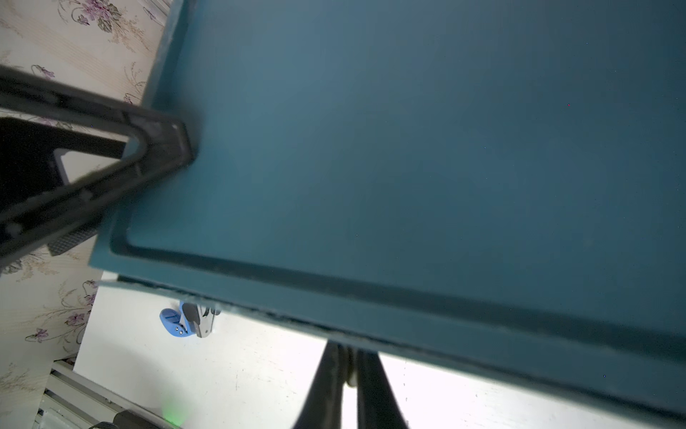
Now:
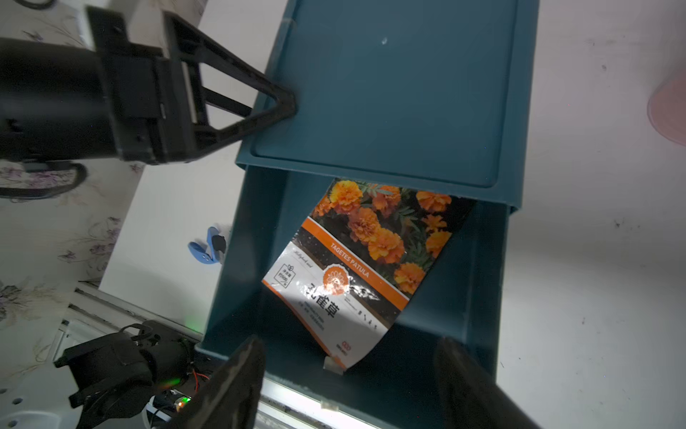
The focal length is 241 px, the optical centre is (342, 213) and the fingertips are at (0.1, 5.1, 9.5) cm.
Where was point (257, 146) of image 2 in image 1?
[129, 227]
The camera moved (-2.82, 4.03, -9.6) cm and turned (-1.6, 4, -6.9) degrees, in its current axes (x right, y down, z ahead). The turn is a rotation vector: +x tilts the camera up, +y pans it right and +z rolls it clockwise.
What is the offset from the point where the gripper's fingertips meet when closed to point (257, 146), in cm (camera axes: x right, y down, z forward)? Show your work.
In image 1: (129, 227)
Lens distortion: small
Without the rotation = (129, 227) rotated by (1.6, -4, 6.9) degrees = (97, 192)
Parallax in x = 97 − 257 = -160 px
Pixels from centre = 97 − 342 = -245 px
Depth = (focal length × move right − pixels from centre × move ahead) ÷ parallax = (241 × (-2.82) − (-245) × (-9.6)) ÷ (-160) = (-679.62 − 2352) ÷ (-160) = -3031.62 ÷ (-160) = 18.9 cm
Right of the camera ≈ -6.7 cm
Down from the camera ≈ -4.9 cm
Offset = (right, down, depth) − fingertips = (-6.7, -4.9, 18.9) − (0.1, 5.1, 9.5) = (-6.8, -10.0, 9.4) cm
Between the fingers? no
